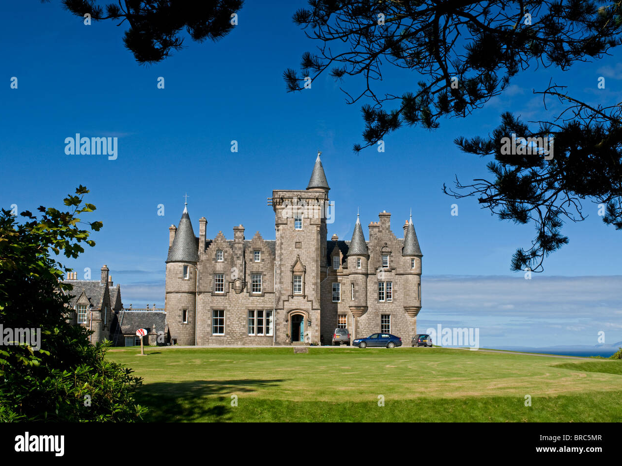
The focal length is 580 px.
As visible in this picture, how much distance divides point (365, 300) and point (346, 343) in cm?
446

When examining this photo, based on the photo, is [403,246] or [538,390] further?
[403,246]

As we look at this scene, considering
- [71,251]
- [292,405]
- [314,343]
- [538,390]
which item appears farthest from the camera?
[314,343]

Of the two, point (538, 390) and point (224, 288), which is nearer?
point (538, 390)

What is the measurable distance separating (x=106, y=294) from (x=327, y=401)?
142 ft

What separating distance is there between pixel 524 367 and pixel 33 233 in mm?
23705

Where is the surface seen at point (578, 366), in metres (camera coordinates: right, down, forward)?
(13.93, 6.97, 30.44)

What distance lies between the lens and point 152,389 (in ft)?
54.4

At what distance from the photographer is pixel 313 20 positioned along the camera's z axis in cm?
1045

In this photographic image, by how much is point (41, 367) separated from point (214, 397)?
7.47 metres

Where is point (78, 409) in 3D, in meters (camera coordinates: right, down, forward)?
(-3.47, 2.63, 8.66)

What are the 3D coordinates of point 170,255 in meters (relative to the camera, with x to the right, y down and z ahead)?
(-13.30, 2.13, 54.91)

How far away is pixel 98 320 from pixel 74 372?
4637cm

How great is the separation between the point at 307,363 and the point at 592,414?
604 inches

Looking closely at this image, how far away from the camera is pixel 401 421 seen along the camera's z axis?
15.4 meters

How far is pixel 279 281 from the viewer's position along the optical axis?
5439 centimetres

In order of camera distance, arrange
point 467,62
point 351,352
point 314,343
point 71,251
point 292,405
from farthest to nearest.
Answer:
point 314,343 > point 351,352 > point 292,405 > point 467,62 > point 71,251

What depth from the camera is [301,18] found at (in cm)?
1048

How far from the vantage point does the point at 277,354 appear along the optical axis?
4068 centimetres

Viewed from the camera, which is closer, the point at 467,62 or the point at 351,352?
the point at 467,62

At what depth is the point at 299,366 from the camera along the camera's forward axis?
2672 centimetres

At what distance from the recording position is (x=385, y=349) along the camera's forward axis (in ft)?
143

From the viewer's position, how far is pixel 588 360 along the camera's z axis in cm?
3379
